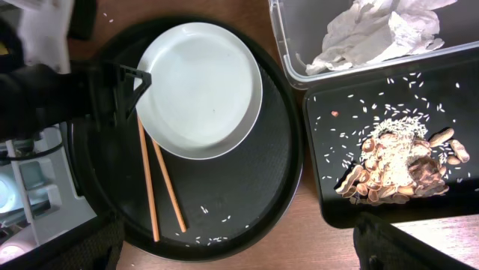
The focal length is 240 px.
**Question:** Are the gripper and the round tray at pixel 242,184 aligned to within 2 in?
**Answer:** nope

**Question:** find the forward offset of the chopstick at pixel 140,124 from the fingertips along the tool axis
**Answer:** 10.9 in

**Question:** Along the gripper's axis, how far is the round tray at pixel 242,184 ahead of the jaws?
**Answer:** 8.9 in

**Question:** What side-to-side motion aligns the claw with the chopstick at pixel 140,124?
**Answer:** left 6.0 in

